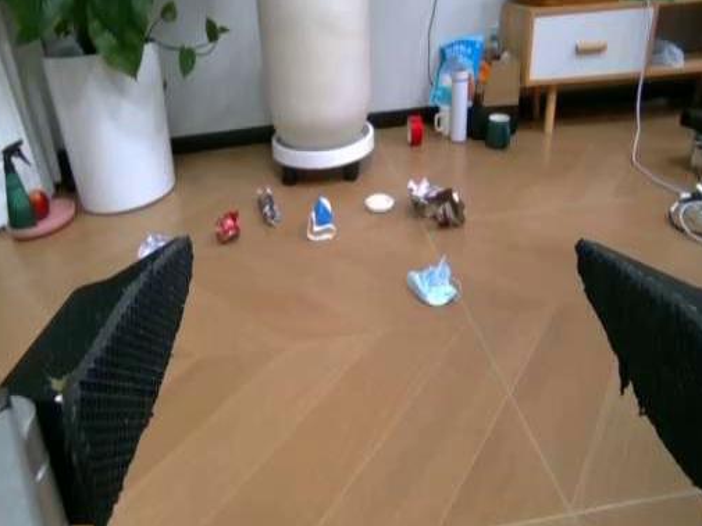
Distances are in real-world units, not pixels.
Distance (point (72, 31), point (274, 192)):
0.76 m.
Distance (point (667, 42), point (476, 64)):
0.78 m.
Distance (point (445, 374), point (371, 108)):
1.34 m.
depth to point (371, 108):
2.03 m.
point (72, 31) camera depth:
1.40 m.
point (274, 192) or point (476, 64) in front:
Point (274, 192).
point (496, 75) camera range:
1.77 m.
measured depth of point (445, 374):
0.88 m.
